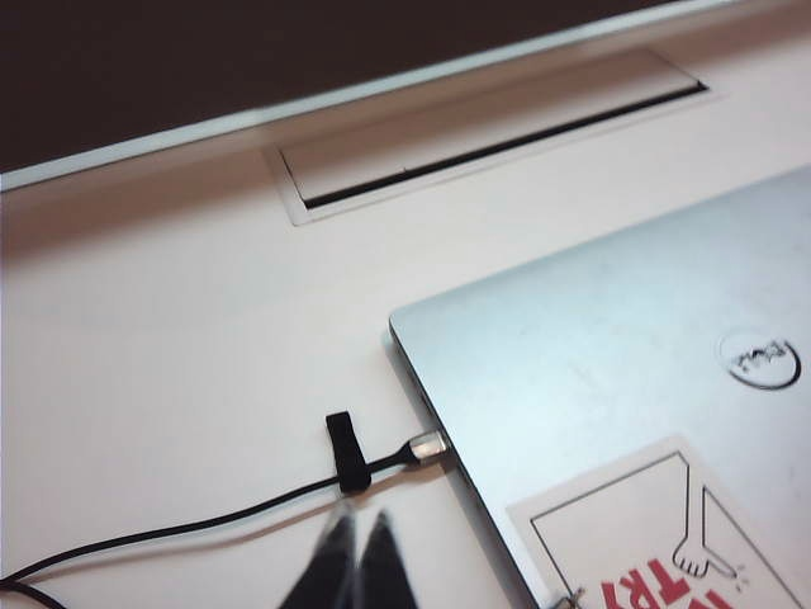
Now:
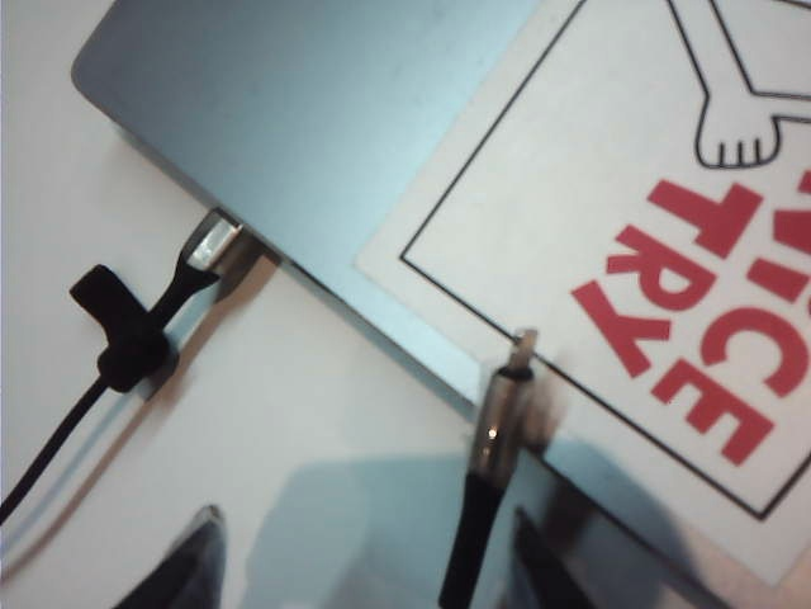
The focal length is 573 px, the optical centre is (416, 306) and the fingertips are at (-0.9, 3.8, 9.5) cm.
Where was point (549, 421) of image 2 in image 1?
out of view
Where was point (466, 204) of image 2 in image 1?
[572, 515]
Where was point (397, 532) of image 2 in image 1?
out of view
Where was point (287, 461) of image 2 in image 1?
[410, 581]
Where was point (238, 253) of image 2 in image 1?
[436, 458]
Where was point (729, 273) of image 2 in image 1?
out of view
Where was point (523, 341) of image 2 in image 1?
[574, 596]
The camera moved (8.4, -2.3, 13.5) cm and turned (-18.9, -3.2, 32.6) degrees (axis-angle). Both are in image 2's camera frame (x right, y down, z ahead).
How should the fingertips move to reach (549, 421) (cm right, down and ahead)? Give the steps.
In image 1: out of view, so can't triangulate
Estimated depth ≈ 9.9 cm
Right of the camera = (x − centre x) × depth / focal length = (549 − 416) × 9.9 / 573 = 2.3 cm
Down from the camera = (y − centre y) × depth / focal length = (421 − 306) × 9.9 / 573 = 2.0 cm
Offset = (right, down, depth) − fingertips = (2.3, 2.0, 9.9) − (-0.9, 3.8, 9.5) = (3.2, -1.8, 0.4) cm
Would closing now pinch that exact spot? maybe
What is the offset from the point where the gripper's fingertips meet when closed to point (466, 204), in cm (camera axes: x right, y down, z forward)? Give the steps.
In image 1: (572, 515)
Lens distortion: small
Corrected for the turn = (572, 515) rotated by (18.9, 3.2, -32.6) degrees = (635, 207)
Disparity in x = 635 − 466 = 169 px
Pixels from centre = 635 − 416 = 219 px
Depth = (focal length × move right − pixels from centre × move ahead) / disparity = (573 × 8.4 − 219 × 13.5) / 169 = (4813.2 − 2956.5) / 169 = 1856.7 / 169 = 11.0 cm
Right of the camera = (x − centre x) × depth / focal length = (466 − 416) × 11.0 / 573 = 1.0 cm
Down from the camera = (y − centre y) × depth / focal length = (204 − 306) × 11.0 / 573 = -2.0 cm
Offset = (right, down, depth) − fingertips = (1.0, -2.0, 11.0) − (-0.9, 3.8, 9.5) = (1.9, -5.8, 1.5) cm
Would closing now pinch that exact spot? no
